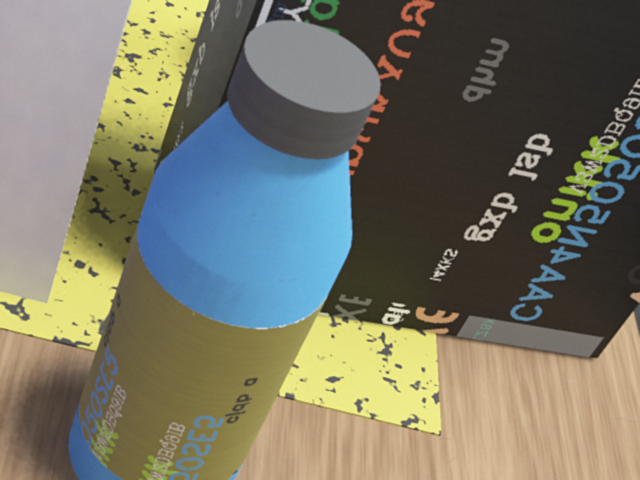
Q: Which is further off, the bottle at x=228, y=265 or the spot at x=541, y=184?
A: spot at x=541, y=184
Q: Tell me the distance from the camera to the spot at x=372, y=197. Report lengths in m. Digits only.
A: 0.368
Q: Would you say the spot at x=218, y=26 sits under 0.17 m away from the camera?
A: no
